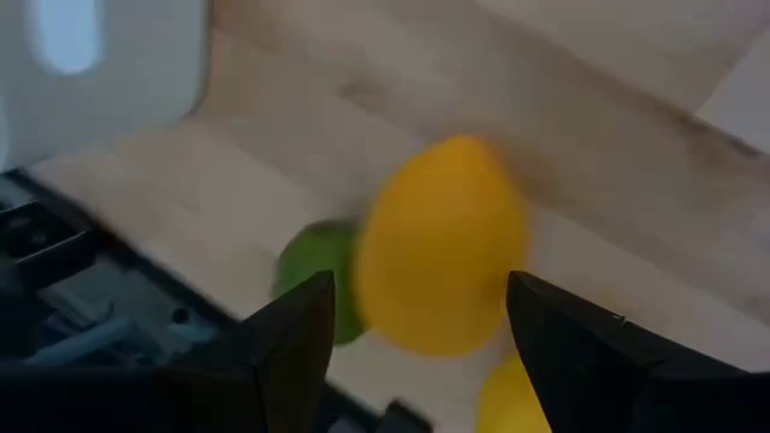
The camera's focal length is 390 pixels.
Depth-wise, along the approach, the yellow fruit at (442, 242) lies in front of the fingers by 1 centimetre.
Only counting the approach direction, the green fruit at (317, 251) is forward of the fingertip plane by 5 centimetres.
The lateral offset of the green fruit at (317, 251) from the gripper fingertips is 4 centimetres to the left.
